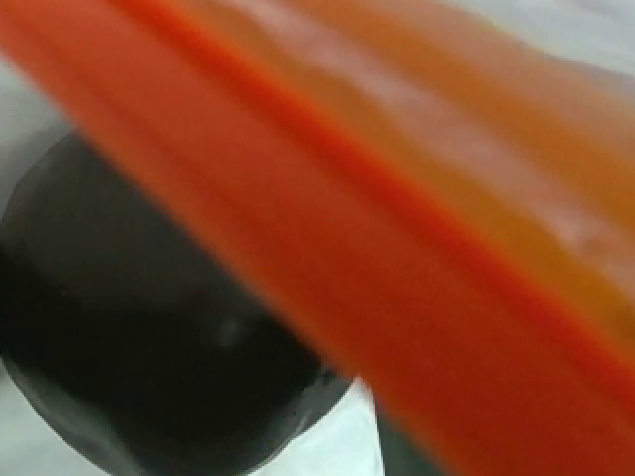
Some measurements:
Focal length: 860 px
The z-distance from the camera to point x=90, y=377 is 12.6 cm.
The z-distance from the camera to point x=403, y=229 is 12.8 cm.
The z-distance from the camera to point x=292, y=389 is 13.1 cm.
